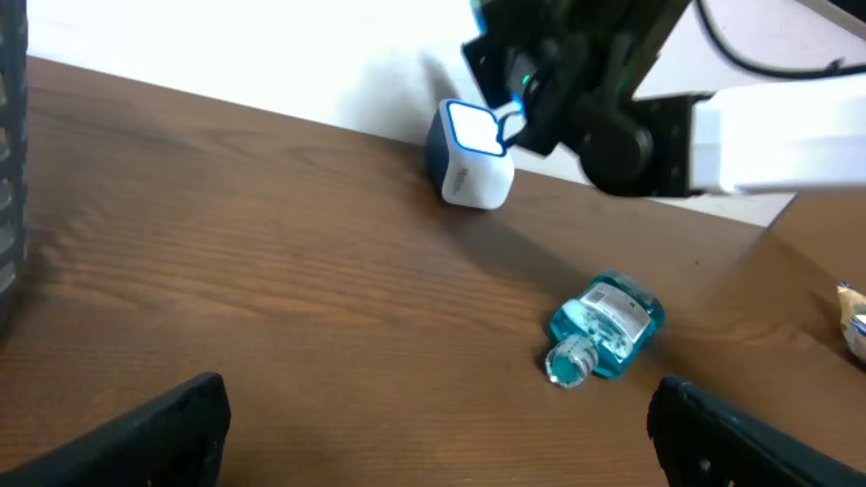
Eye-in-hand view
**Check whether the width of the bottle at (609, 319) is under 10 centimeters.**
yes

